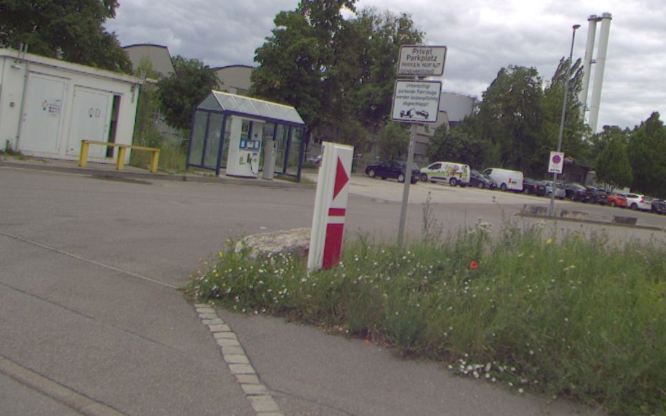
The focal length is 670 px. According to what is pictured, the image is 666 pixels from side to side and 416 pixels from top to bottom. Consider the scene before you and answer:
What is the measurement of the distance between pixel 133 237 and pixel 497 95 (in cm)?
6363

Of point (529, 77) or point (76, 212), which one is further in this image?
point (529, 77)

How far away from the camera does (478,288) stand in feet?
17.8

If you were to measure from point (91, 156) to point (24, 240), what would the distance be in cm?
1654

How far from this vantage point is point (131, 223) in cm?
1135

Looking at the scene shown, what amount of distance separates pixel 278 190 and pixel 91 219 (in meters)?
15.6

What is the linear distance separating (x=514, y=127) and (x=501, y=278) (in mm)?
65009

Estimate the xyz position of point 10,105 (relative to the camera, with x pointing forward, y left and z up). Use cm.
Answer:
(2207, 984, 309)

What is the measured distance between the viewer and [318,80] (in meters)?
45.2

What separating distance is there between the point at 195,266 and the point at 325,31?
4173 centimetres

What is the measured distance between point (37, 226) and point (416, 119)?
5876 mm

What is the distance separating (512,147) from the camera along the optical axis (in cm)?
6924

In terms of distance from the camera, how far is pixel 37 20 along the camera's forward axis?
29572mm

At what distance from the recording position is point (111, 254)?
8.49 meters

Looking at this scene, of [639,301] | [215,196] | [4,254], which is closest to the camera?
[639,301]

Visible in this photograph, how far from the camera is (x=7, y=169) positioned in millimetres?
19176

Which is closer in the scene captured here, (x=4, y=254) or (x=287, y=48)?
(x=4, y=254)

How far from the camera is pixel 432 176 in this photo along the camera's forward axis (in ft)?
177

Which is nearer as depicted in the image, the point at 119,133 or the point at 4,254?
the point at 4,254

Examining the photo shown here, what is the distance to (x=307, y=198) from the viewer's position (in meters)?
24.5

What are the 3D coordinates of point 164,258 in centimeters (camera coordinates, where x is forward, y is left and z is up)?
(855, 201, -58)

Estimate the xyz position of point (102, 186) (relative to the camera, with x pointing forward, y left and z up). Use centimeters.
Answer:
(1857, 596, 57)

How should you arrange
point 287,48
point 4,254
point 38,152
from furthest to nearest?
point 287,48 → point 38,152 → point 4,254
